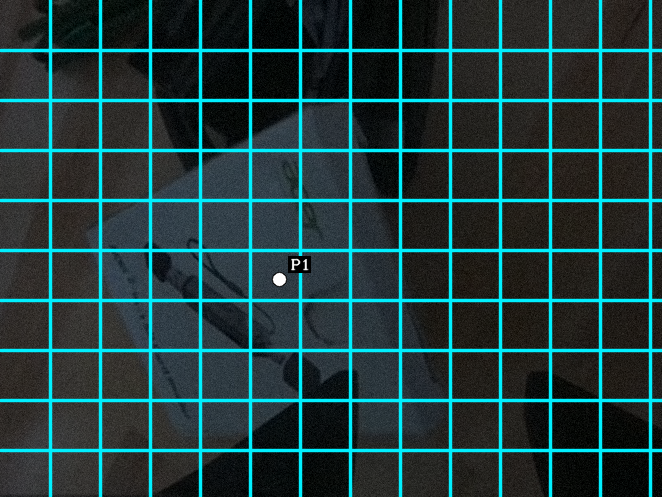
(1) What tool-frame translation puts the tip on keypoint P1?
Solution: Left by 4.1 cm, up by 1.1 cm, forward by 3.9 cm.
